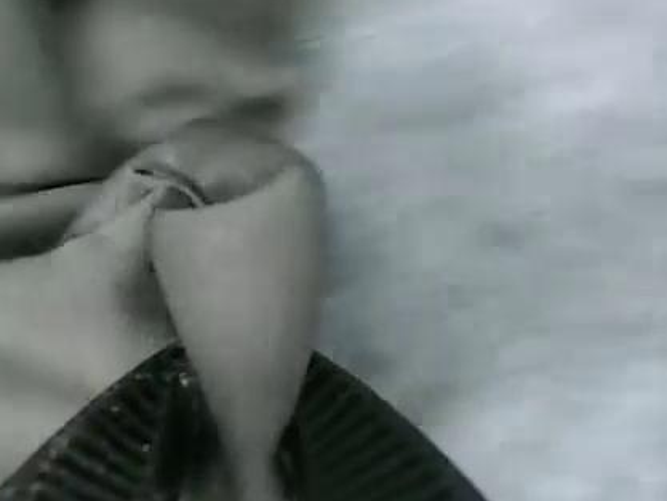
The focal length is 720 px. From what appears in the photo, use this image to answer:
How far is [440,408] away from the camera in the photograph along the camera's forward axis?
0.165 meters

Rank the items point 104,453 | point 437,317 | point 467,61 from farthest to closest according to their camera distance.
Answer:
point 437,317 > point 467,61 > point 104,453

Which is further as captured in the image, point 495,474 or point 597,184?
point 495,474

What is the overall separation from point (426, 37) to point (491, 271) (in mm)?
49

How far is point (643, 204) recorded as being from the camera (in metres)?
0.143

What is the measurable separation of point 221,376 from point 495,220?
2.48 inches

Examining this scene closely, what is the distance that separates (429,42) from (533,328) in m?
0.064

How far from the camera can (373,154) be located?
13.8cm

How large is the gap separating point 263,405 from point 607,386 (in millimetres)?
84

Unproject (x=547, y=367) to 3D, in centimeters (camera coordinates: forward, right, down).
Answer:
(15.9, 4.6, 2.5)

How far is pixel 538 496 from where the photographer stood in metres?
0.176

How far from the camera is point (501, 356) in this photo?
0.158 meters

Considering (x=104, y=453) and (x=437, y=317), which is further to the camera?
(x=437, y=317)

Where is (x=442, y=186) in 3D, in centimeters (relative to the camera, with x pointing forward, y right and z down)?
(14.1, 2.1, -1.2)

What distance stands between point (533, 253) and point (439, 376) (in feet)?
0.113

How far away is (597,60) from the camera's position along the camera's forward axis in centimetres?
13.1

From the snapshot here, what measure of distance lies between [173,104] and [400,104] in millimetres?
41

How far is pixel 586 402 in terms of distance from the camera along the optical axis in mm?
164

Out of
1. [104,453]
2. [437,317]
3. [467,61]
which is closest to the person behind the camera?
[104,453]

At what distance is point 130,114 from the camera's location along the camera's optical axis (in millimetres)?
126

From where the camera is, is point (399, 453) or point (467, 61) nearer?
point (399, 453)

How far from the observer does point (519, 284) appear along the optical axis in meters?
0.151

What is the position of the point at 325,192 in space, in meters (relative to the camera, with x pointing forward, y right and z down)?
(0.140, -0.002, -0.011)
